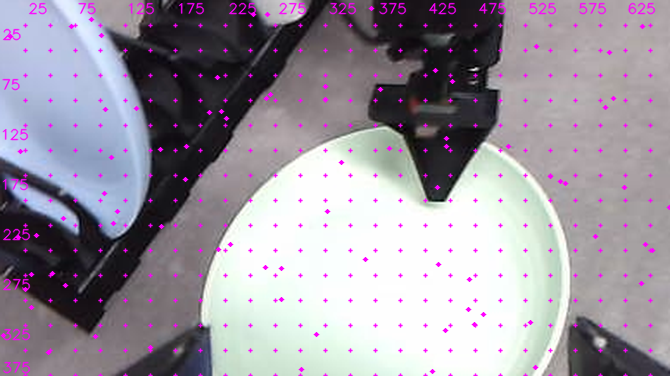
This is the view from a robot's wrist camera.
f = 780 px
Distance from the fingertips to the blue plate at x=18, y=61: 42 cm.
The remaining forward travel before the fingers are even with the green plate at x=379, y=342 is 26 cm.
